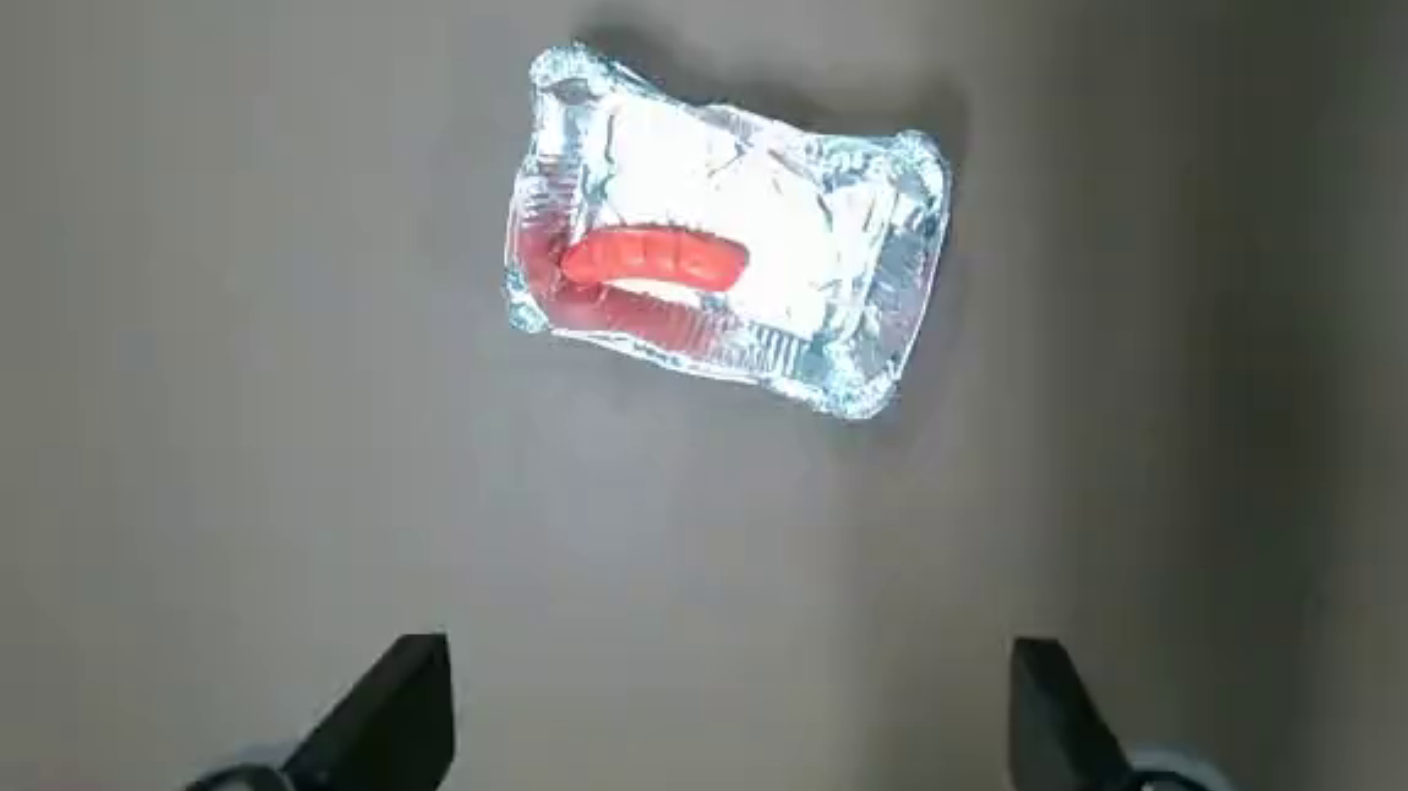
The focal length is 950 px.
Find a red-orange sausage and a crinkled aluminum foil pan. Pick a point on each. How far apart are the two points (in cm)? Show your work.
Red-orange sausage: at (642, 265), depth ≈ 53.1 cm
Crinkled aluminum foil pan: at (855, 270), depth ≈ 51.9 cm
Gap in the image plane ≈ 11.8 cm
Depth gap = 53.1 − 51.9 = 1.2 cm
Distance = √(gap in the image plane² + depth gap²) = √(11.8² + 1.2²) = 11.9 cm
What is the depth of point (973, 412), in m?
0.56
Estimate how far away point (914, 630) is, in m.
0.60
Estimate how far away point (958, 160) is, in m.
0.53
